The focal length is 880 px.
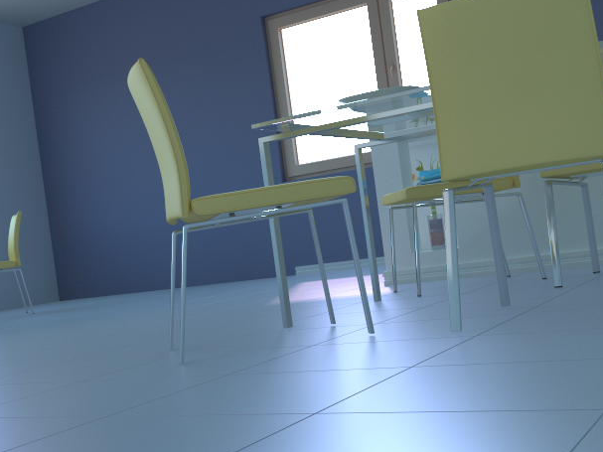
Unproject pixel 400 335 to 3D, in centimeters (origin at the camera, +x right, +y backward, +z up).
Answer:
(23, -201, -25)

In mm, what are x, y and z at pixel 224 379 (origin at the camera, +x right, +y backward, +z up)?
(-147, -1653, -292)

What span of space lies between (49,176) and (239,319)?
5.29m

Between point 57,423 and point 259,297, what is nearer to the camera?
point 57,423

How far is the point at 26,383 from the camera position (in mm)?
1982

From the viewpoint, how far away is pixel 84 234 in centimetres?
771

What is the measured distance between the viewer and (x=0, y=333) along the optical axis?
4.10 metres

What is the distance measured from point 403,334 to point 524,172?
0.45 meters

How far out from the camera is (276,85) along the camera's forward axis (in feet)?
22.1

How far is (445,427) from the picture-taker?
104 centimetres

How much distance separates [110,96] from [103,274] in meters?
1.53

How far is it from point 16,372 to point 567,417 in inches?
64.9

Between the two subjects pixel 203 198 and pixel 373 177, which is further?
pixel 373 177

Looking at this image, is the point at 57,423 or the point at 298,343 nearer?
the point at 57,423

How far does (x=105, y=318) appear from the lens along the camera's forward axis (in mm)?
4212

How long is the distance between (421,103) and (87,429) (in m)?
1.33

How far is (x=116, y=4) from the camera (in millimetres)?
7409

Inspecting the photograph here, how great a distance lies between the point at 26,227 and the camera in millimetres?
7681

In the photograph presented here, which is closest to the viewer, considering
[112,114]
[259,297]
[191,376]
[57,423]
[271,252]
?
[57,423]

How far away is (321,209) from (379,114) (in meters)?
4.20

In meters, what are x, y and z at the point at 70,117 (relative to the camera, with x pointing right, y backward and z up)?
(-2.04, -7.73, 0.95)

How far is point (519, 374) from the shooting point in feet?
4.37

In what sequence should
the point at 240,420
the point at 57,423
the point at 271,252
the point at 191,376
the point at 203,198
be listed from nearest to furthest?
1. the point at 240,420
2. the point at 57,423
3. the point at 191,376
4. the point at 203,198
5. the point at 271,252
